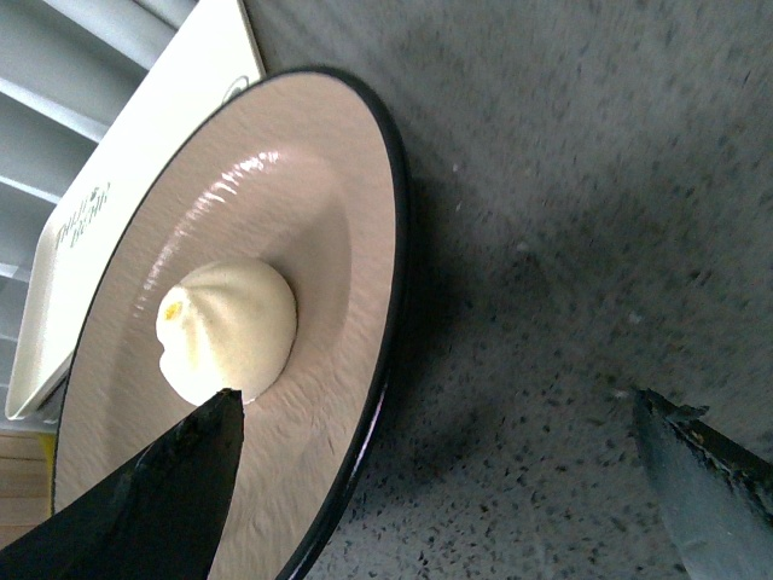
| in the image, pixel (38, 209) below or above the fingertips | Above |
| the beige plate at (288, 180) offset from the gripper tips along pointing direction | 4.9in |
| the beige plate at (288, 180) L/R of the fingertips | Left |
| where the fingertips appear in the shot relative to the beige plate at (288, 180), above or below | Below |
